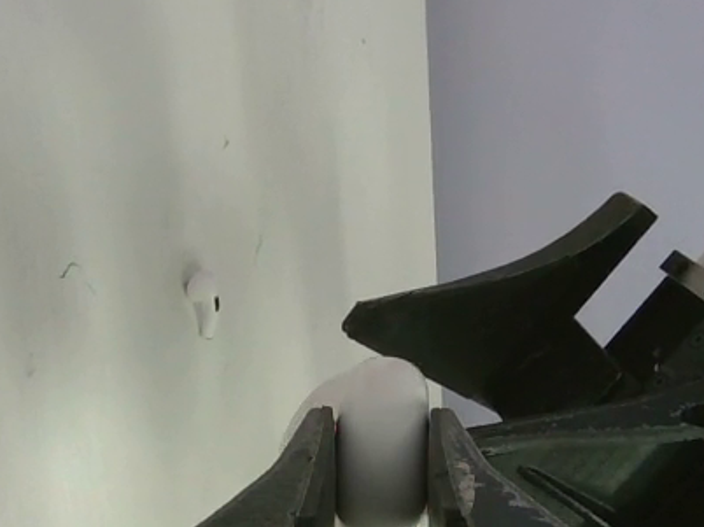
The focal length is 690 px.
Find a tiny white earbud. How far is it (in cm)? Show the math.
Position in the image: (202, 291)
Opposite edges: (196, 271), (214, 335)
Size in the image = sqrt((214 - 196)**2 + (335 - 271)**2) = 66 px
Real size ~ 3.2 cm
Distance from the camera = focal length * real size / size in the image = 690 * 3.2 / 66 = 33.5 cm
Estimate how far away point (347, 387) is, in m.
0.149
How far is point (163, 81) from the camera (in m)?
0.293
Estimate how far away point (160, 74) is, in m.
0.291
